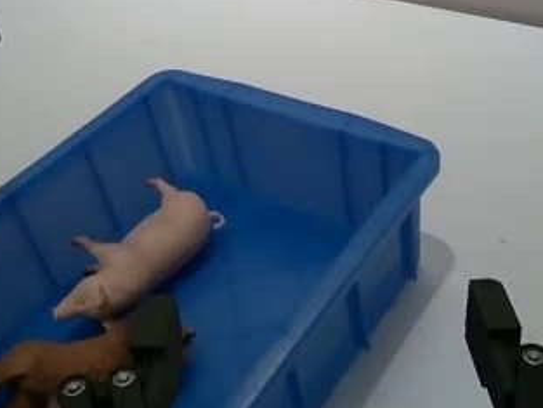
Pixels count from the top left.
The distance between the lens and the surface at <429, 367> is 12.1 in.
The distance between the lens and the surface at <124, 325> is 12.0 in.
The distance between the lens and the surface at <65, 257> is 14.3 in.
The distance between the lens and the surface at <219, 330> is 13.3 in.
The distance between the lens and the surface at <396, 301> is 13.2 in.
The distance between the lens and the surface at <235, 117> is 14.5 in.
